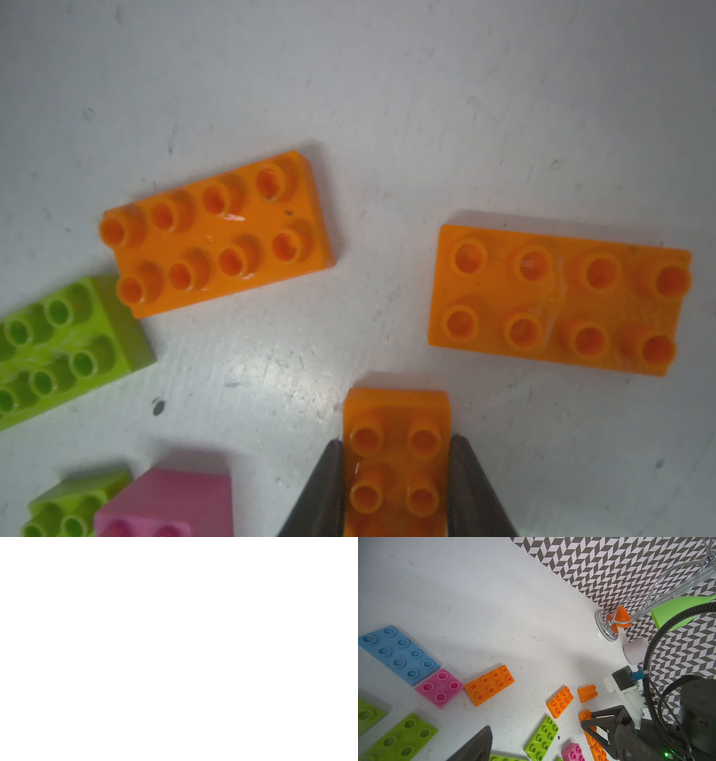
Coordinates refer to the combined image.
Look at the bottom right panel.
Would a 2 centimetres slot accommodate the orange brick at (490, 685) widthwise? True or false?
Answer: false
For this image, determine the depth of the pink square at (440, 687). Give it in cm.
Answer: around 14.6 centimetres
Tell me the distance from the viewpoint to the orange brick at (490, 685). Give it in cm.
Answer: around 18.6 centimetres
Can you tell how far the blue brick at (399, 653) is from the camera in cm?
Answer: around 14.2 centimetres
